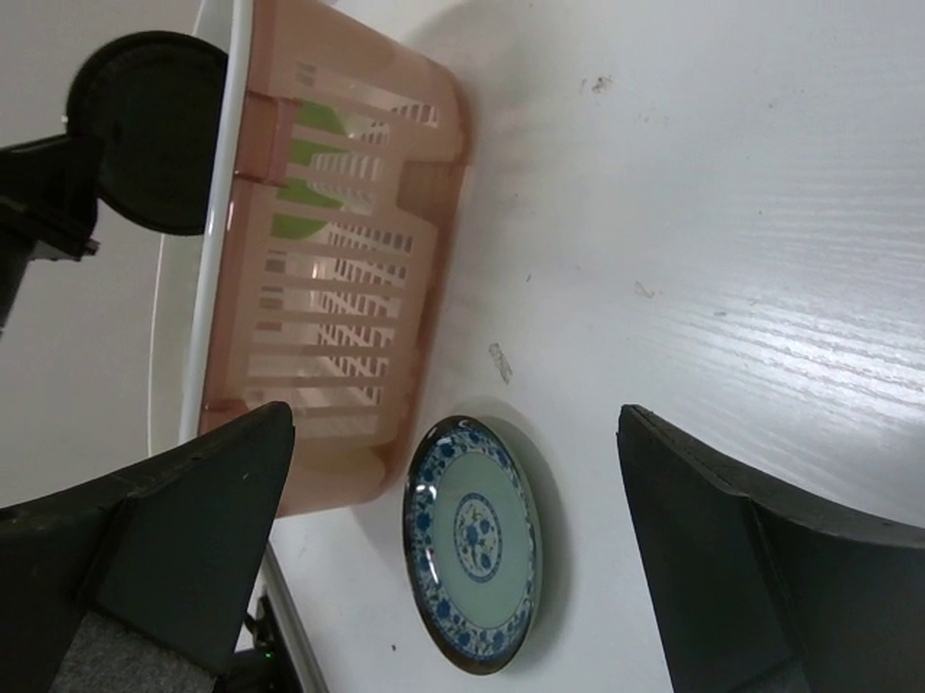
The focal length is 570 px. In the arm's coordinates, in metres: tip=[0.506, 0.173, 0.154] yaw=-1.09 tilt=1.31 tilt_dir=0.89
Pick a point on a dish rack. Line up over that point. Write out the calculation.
Dish rack: pixel (333, 201)
Where the gripper would land: (738, 433)
Gap right in the picture ≈ -0.185 m
Gap up in the picture ≈ 0.145 m
Picture right, in the arm's axes = (cos(yaw), sin(yaw)) = (cos(-1.09), sin(-1.09)) = (0.462, -0.887)
Picture up, in the arm's axes = (-sin(yaw), cos(yaw)) = (0.887, 0.462)
Move = gap right × picture right + gap up × picture up = -0.185 × (0.462, -0.887) + 0.145 × (0.887, 0.462) = (0.043, 0.231) m
Goal = tip + move = (0.506, 0.173) + (0.043, 0.231) = (0.549, 0.404) m
Length of the move = √(0.043² + 0.231²) = 0.235 m
Lined up before moving (within 0.02 m)? 0.235 ≥ 0.02, so no
